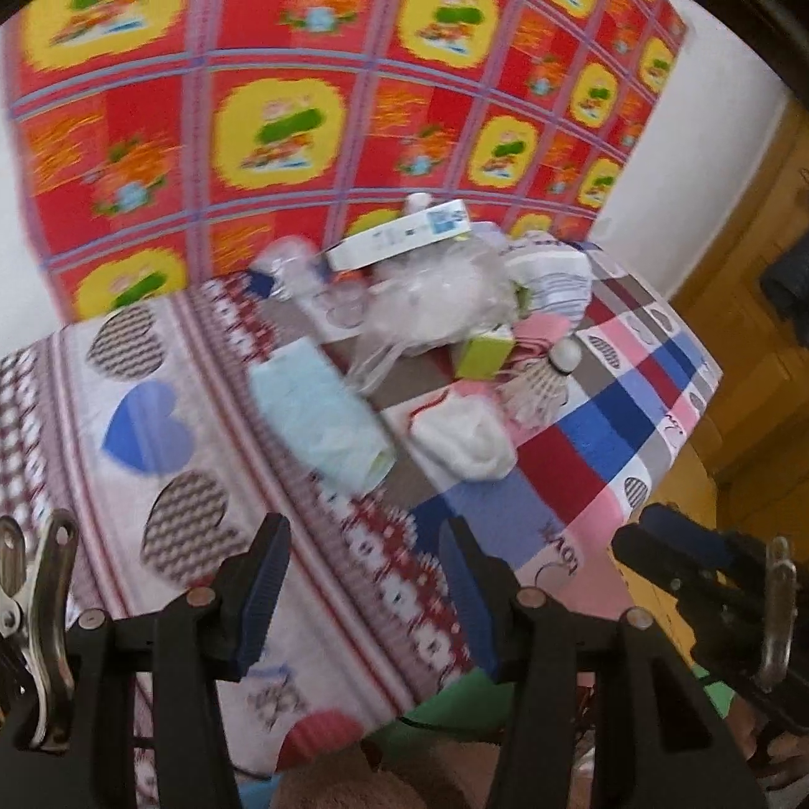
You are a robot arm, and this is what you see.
### Where in the image can you see a patchwork tablecloth?
(596, 448)

### At which pixel can you see a green box, and how far away, in millimetres?
(484, 355), 307 mm

### Where in the image do you see a white crumpled wad, and how far from the camera (in millimetres)?
(465, 439), 261 mm

### Find a folded striped cloth and give the pixel.
(552, 274)

